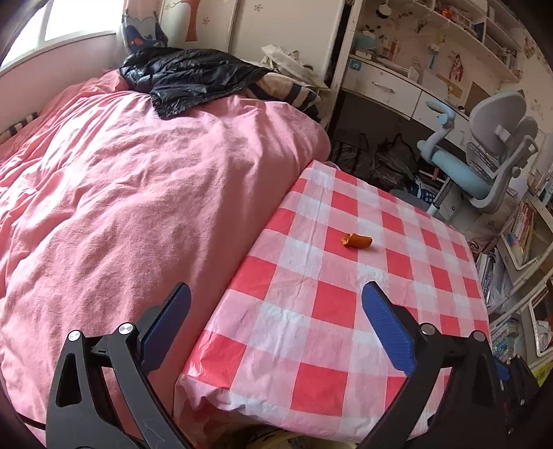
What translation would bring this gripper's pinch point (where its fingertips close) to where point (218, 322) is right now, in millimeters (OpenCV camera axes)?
(-57, 63, 63)

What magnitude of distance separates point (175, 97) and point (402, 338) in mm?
587

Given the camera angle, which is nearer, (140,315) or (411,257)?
(140,315)

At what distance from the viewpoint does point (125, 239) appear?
7.12 inches

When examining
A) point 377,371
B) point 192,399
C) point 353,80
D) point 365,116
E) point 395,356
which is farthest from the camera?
point 365,116

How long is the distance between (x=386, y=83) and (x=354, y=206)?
0.89 m

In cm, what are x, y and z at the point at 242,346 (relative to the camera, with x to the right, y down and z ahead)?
(-3.2, 11.8, 18.0)

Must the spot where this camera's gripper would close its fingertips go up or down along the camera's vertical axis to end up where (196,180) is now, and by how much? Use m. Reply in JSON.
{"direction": "up", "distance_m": 0.094}

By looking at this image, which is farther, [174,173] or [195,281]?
[174,173]

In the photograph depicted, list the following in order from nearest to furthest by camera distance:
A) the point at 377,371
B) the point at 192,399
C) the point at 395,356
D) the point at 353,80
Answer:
the point at 395,356
the point at 192,399
the point at 377,371
the point at 353,80

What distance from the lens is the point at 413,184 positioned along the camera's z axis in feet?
4.26

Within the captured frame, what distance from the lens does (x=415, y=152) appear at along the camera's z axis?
134.8 cm

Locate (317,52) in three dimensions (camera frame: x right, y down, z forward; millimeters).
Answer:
(212, -857, 789)

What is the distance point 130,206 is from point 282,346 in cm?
22.5

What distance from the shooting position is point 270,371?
0.17 m

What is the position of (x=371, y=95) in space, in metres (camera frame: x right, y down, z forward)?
(0.494, -0.665, 0.868)

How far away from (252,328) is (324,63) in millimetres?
1132

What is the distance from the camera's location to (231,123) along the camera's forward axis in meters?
0.45

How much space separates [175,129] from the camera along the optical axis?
0.35 metres

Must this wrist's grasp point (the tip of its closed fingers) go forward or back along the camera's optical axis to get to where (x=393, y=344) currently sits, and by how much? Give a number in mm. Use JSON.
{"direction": "back", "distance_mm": 59}

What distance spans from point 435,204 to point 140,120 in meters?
1.17

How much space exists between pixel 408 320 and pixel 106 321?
0.716 ft

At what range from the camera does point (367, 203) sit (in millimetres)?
414

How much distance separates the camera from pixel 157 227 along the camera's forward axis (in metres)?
0.21

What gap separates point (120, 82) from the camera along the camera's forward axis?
609mm

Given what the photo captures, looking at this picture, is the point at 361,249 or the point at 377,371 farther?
the point at 361,249

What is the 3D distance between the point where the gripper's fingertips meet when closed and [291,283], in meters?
0.12
